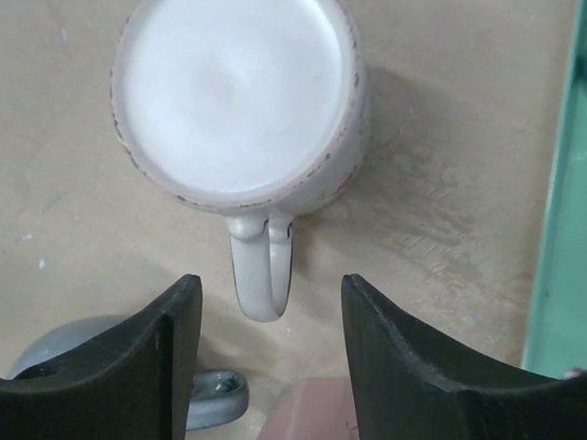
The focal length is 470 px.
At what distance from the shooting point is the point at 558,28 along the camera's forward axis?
256 mm

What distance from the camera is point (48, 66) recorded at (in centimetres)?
31.2

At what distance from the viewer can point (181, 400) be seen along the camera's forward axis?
11.4 cm

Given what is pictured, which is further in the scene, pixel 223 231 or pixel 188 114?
pixel 223 231

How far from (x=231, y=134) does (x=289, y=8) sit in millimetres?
50

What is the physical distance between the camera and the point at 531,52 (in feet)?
0.847

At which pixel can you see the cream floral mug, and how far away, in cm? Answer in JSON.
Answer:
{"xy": [241, 89], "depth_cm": 17.4}

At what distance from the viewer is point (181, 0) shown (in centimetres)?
17.9

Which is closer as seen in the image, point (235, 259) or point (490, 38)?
point (235, 259)

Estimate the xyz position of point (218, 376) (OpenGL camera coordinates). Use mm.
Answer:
(-45, -93, -273)

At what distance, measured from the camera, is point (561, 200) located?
0.250 meters

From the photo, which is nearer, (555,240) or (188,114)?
(188,114)

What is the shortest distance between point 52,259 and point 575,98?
33.0cm

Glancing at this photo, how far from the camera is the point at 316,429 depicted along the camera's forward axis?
0.213 metres

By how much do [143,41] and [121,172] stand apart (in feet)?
0.450

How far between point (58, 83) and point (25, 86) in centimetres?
2.7

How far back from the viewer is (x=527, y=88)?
25.9 centimetres

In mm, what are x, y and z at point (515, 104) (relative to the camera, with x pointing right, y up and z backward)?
(121, 63, -259)
